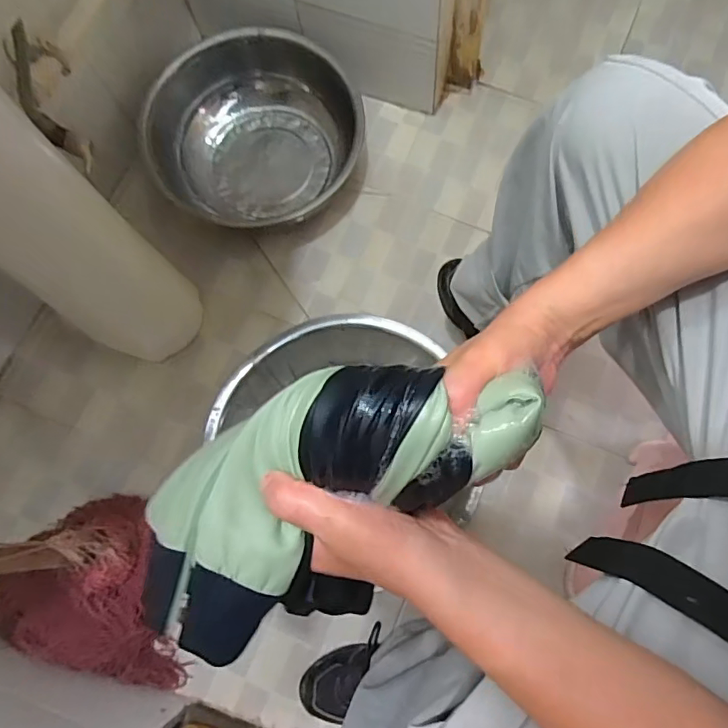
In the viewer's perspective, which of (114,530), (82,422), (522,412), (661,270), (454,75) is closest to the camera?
(522,412)

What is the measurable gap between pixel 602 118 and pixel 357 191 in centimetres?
62.7

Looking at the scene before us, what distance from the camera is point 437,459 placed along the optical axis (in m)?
0.298

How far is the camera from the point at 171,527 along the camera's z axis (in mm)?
384

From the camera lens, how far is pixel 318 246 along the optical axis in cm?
95.6

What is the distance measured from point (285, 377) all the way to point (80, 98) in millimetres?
538

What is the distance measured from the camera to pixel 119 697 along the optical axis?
0.721 m

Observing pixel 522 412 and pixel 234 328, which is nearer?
pixel 522 412

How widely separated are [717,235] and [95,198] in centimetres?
67.7

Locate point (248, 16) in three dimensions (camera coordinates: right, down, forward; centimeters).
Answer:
(-19.5, -61.5, 99.4)

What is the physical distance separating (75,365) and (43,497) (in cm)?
21.2

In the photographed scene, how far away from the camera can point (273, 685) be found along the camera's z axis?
0.749 m

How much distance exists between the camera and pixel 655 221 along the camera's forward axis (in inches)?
12.60

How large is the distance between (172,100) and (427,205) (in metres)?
0.453

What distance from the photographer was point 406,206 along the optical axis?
0.967m

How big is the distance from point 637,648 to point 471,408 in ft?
0.596

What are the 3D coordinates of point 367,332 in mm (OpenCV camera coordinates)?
(10, -46, 790)

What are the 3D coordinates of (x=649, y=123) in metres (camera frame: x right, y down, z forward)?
(0.222, -0.185, 0.386)

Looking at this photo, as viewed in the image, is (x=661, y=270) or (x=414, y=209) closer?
(x=661, y=270)

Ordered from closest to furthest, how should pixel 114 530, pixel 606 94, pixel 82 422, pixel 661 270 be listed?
1. pixel 661 270
2. pixel 606 94
3. pixel 114 530
4. pixel 82 422

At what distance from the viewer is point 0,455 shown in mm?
895

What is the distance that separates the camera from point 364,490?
0.326 m

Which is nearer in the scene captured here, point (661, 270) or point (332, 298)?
point (661, 270)
